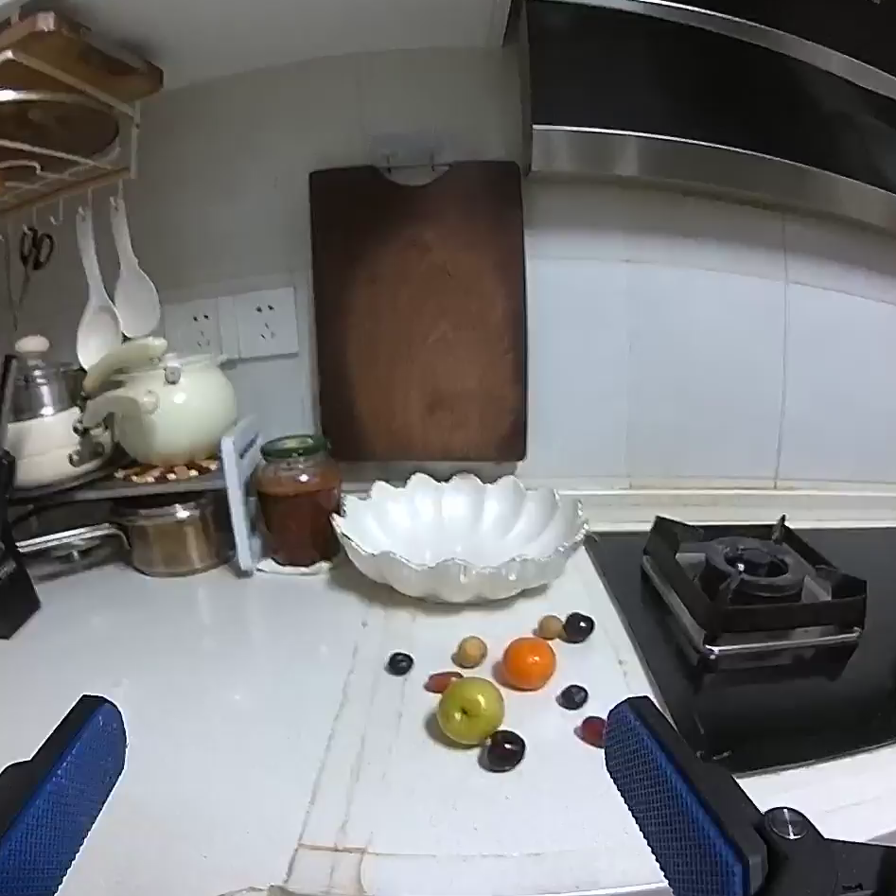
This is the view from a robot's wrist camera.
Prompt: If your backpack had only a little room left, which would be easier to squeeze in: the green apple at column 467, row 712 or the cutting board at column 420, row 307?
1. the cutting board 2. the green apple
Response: 2. the green apple

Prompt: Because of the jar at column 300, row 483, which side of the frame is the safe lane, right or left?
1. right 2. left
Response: 1. right

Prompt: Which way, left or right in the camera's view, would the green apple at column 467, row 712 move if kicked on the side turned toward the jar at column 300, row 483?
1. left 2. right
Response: 2. right

